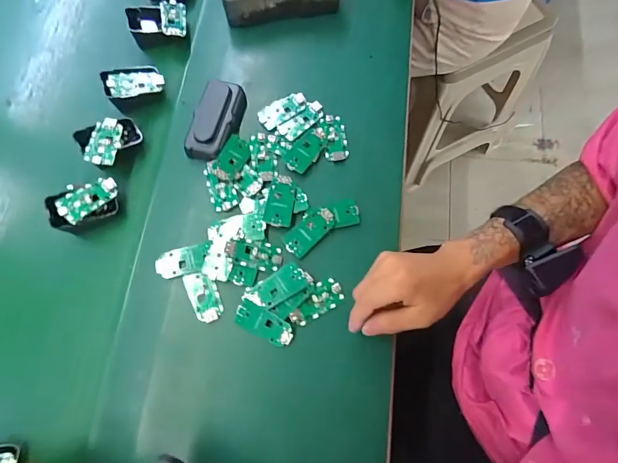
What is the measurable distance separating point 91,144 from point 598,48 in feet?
5.392

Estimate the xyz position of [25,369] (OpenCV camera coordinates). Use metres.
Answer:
(-0.659, 0.320, 0.882)

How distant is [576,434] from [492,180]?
1.036 meters

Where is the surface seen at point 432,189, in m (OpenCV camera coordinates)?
(0.389, -0.131, 1.194)

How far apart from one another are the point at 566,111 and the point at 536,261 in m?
1.359

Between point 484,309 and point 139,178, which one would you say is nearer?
point 139,178

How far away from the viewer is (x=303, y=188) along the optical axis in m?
0.452

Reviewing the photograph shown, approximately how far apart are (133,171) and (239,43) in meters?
0.230

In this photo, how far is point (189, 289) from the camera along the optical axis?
420mm

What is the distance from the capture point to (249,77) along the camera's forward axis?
515 millimetres

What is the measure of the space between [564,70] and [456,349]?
134.4 centimetres

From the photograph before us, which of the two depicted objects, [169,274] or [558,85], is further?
[558,85]

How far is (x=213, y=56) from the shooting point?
21.21 inches

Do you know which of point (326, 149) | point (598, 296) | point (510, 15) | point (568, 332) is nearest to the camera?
point (598, 296)

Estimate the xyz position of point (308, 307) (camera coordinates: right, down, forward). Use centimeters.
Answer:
(0.0, 8.2, 41.4)

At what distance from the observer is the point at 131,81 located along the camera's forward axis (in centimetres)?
48.1

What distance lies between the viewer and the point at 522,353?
18.47 inches

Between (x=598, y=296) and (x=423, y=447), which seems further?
(x=423, y=447)

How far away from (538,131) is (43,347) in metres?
1.581

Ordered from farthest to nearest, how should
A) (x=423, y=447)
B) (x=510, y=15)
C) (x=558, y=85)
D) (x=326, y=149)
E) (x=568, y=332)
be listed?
(x=558, y=85), (x=510, y=15), (x=423, y=447), (x=326, y=149), (x=568, y=332)

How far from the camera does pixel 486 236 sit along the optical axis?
40.5 cm

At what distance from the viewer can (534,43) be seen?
0.837 metres

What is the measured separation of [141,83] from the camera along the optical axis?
1.590 ft
